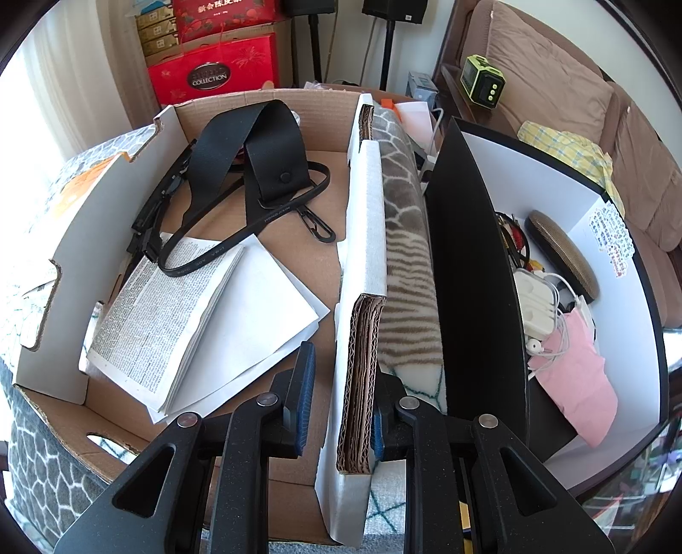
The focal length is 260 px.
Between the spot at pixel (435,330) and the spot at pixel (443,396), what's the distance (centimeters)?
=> 4 cm.
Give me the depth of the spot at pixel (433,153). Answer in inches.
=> 21 in.
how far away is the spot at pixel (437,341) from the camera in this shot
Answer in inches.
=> 6 in.
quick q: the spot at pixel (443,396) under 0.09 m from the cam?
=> No.
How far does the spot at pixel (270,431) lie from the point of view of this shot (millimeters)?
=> 68 mm.
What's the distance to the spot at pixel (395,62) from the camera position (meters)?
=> 0.70 m.
